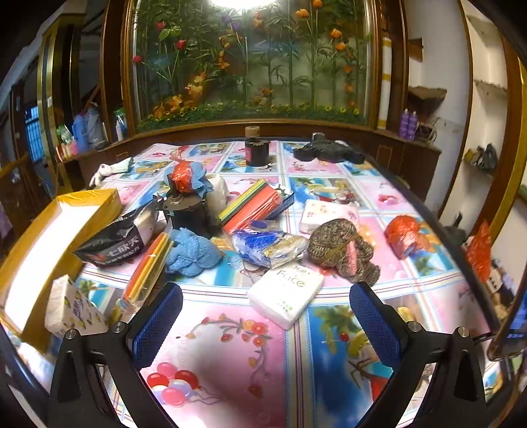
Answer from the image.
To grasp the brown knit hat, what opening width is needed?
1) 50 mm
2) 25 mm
1) 50 mm
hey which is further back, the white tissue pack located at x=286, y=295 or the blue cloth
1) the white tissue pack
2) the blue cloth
2) the blue cloth
